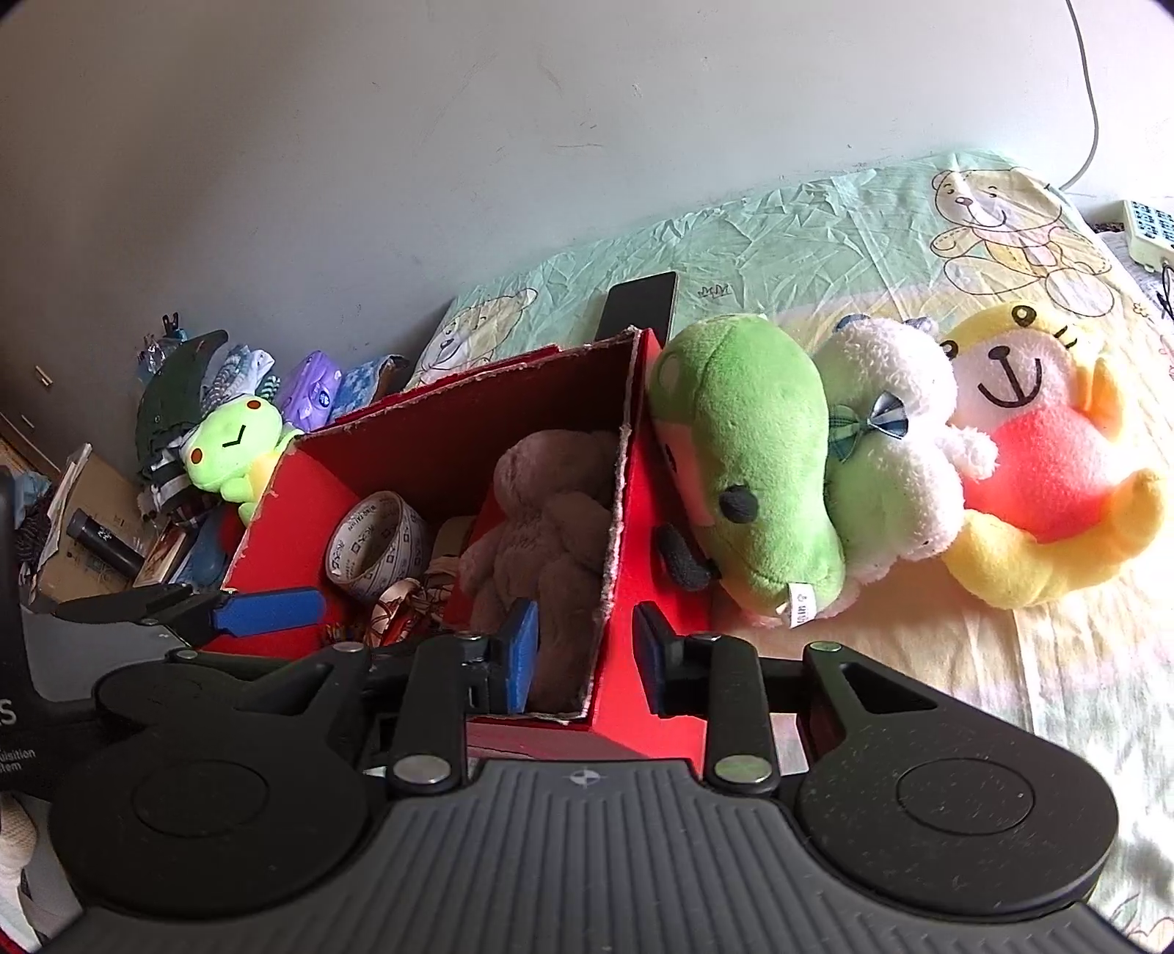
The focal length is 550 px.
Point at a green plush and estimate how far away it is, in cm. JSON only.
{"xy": [735, 395], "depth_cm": 19.2}
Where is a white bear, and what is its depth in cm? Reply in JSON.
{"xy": [894, 492], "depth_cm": 20.6}
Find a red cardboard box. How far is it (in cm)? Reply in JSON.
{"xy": [430, 445], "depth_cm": 36.0}
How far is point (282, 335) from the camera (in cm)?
84.1
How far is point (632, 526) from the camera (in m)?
0.203
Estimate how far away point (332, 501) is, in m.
0.408
